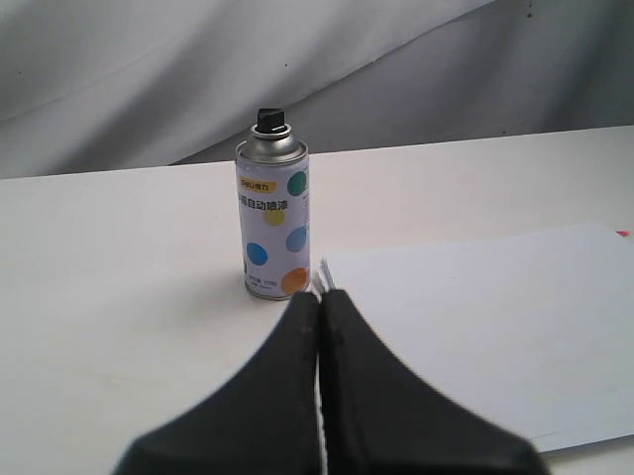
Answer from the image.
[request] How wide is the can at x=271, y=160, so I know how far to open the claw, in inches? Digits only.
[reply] 2.2
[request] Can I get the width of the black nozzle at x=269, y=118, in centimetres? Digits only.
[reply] 2.0
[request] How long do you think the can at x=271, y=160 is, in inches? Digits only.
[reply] 6.4
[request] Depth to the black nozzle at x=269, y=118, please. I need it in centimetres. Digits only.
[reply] 36.9
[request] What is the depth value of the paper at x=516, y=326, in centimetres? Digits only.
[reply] 38.9
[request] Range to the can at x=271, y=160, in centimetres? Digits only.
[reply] 36.5
